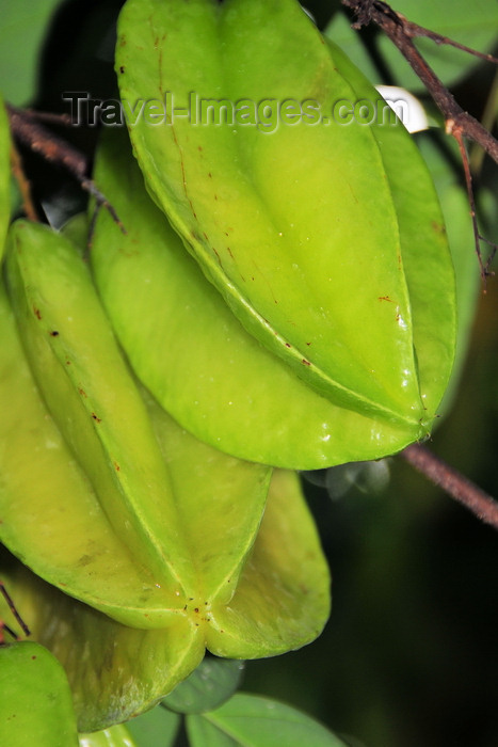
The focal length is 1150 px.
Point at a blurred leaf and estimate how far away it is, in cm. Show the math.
Pixel: (206, 686)
Endpoints: (169, 708), (243, 663)
Size in pixels = sqrt((243 - 169)^2 + (708 - 663)^2) = 87 px
Physical size ≈ 2.1 cm
Depth = focal length * physical size / size in pixels = 1150 * 2.1 / 87 = 27.8 cm
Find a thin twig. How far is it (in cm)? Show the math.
Pixel: (57, 153)
Endpoints: (6, 106), (125, 231)
Size in pixels = sqrt((125 - 6)^2 + (231 - 106)^2) = 173 px
Physical size ≈ 3.9 cm
Depth = focal length * physical size / size in pixels = 1150 * 3.9 / 173 = 25.9 cm
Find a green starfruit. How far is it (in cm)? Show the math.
Pixel: (211, 343)
Endpoints: (96, 157), (323, 464)
Size in pixels = sqrt((323 - 96)^2 + (464 - 157)^2) = 382 px
Physical size ≈ 7.9 cm
Depth = focal length * physical size / size in pixels = 1150 * 7.9 / 382 = 23.8 cm
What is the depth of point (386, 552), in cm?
35.2
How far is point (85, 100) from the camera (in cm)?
28.5
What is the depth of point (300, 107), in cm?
23.0
